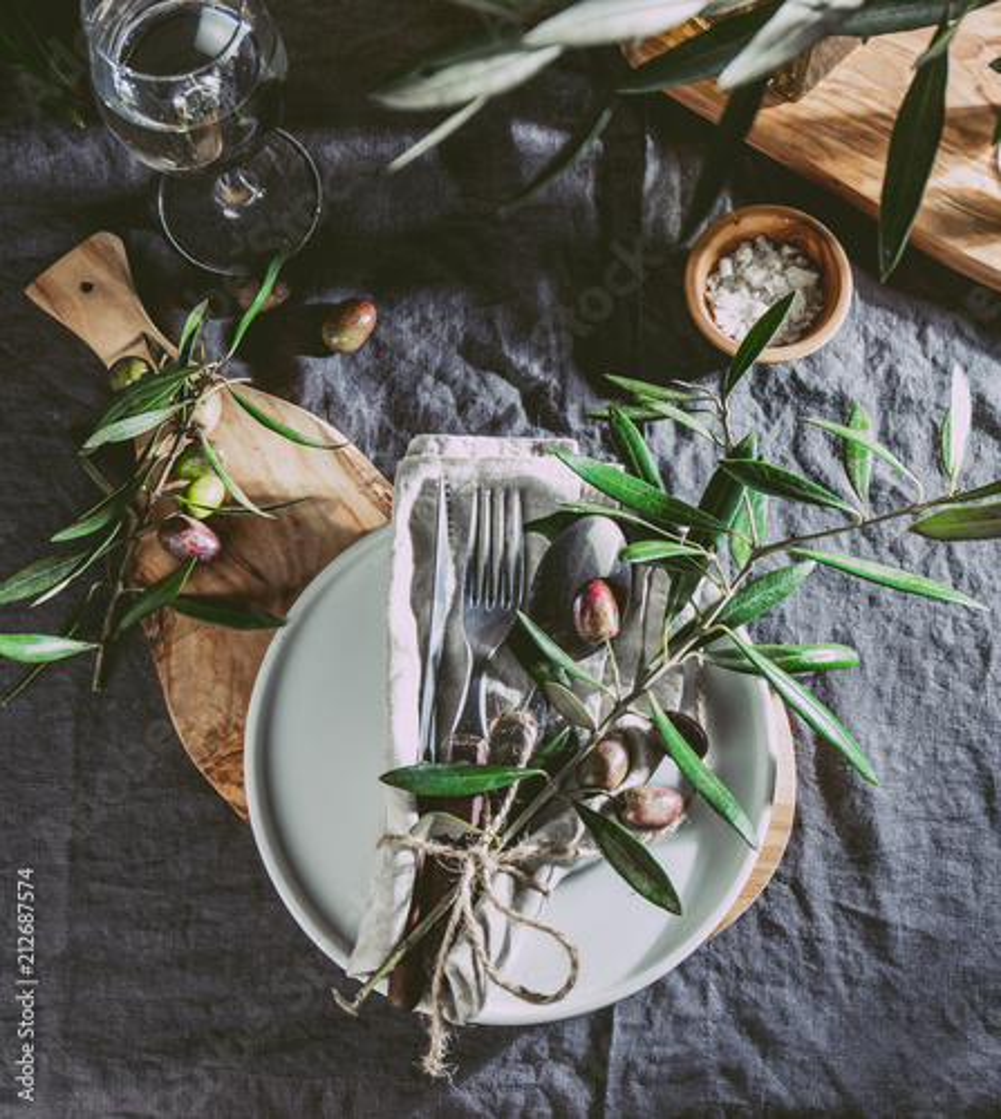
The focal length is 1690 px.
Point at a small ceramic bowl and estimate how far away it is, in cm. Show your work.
Pixel: (778, 233)
Edge pixels: (690, 254), (852, 289)
Apparent span = √((852 − 690)² + (289 − 254)²) = 166 px
True span ≈ 7.8 cm
Distance from the camera = focal length × true span / apparent span = 1690 × 7.8 / 166 = 79.4 cm
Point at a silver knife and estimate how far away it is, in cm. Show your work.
Pixel: (435, 629)
Edge pixels: (426, 759), (444, 480)
Apparent span = √((444 − 426)² + (759 − 480)²) = 280 px
True span ≈ 11.7 cm
Distance from the camera = focal length × true span / apparent span = 1690 × 11.7 / 280 = 70.6 cm
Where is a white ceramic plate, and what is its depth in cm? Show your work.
Pixel: (345, 802)
Edge pixels: (251, 717), (726, 909)
Apparent span = √((726 − 251)² + (909 − 717)²) = 512 px
True span ≈ 22.0 cm
Distance from the camera = focal length × true span / apparent span = 1690 × 22.0 / 512 = 72.6 cm
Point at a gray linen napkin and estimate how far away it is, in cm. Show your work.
Pixel: (504, 679)
Edge pixels: (451, 1019), (478, 437)
Apparent span = √((478 − 451)² + (1019 − 437)²) = 583 px
True span ≈ 24.6 cm
Distance from the camera = focal length × true span / apparent span = 1690 × 24.6 / 583 = 71.3 cm
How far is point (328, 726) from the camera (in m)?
0.731
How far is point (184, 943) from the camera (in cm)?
81.3
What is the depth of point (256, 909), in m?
0.812
